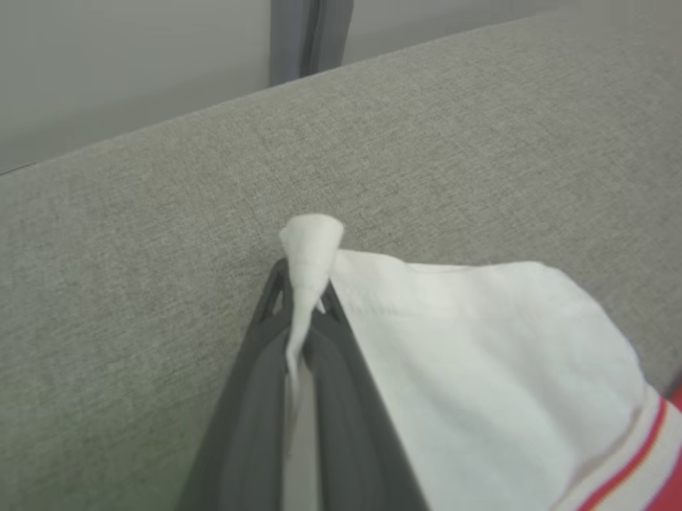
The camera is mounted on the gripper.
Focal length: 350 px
Determine whether the white sleeve at 479,354 is located at a distance greater than 20 centimeters from the camera.
=> no
Let me know whether the point at 555,476 is farther from the camera than 20 centimeters.
=> no
How far from the camera would you say the point at 536,120 is, in cm?
=> Close to 17 centimeters.
What distance is there between the white sleeve at 479,354 and the point at 536,120, in cm?
=> Around 12 centimeters.
camera to the point at 557,154 distance pls
(Unit: cm)
=> The camera is 16 centimeters from the point at 557,154.
